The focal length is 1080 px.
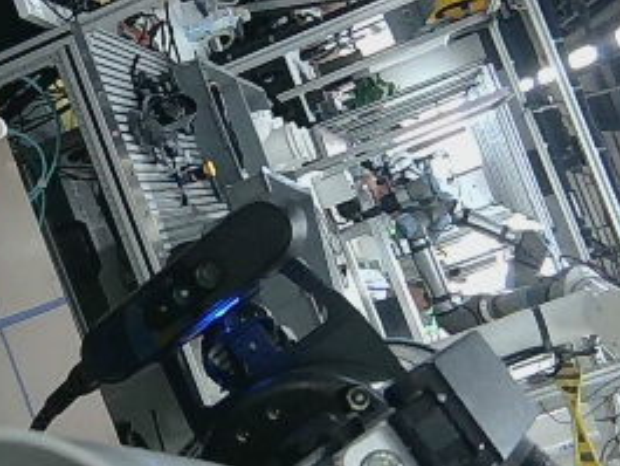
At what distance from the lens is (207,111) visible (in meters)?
2.472

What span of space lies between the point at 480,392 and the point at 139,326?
126 mm

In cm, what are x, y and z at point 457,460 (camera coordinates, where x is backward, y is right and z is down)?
(-25.7, 3.3, 5.2)

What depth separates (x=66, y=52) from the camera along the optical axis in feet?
6.569

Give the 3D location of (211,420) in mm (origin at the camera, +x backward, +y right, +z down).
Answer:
(-319, -29, 55)

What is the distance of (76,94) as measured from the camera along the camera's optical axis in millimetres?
1992

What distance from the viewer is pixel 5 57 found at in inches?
78.51

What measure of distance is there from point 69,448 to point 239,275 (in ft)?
0.580

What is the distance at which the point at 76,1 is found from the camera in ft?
6.983

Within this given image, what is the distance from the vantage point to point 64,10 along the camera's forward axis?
2104 mm

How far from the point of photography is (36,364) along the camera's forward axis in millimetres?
1233

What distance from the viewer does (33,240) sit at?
4.492 feet

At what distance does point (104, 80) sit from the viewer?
203.8cm

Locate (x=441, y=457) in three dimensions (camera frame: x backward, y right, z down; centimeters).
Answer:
(-25.6, 3.0, 5.2)
